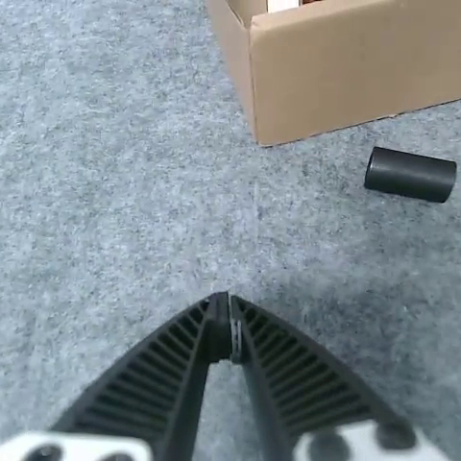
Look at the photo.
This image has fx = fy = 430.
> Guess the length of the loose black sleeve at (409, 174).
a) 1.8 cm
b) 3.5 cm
b)
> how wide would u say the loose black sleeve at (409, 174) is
1.7 cm
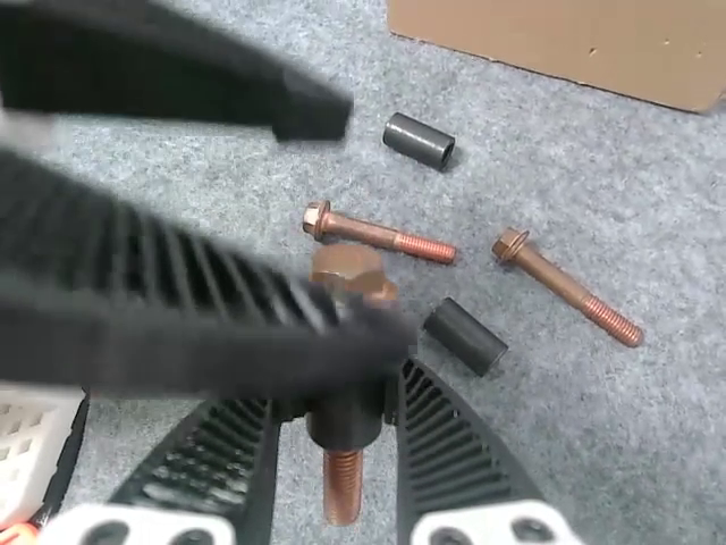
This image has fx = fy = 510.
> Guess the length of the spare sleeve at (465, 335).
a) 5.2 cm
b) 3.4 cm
b)
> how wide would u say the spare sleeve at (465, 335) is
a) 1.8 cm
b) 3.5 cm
a)
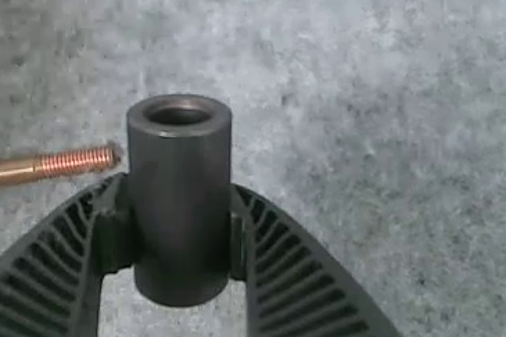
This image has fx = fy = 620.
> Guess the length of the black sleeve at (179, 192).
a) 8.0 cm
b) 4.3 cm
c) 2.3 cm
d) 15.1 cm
b)
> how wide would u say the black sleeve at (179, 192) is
1.9 cm
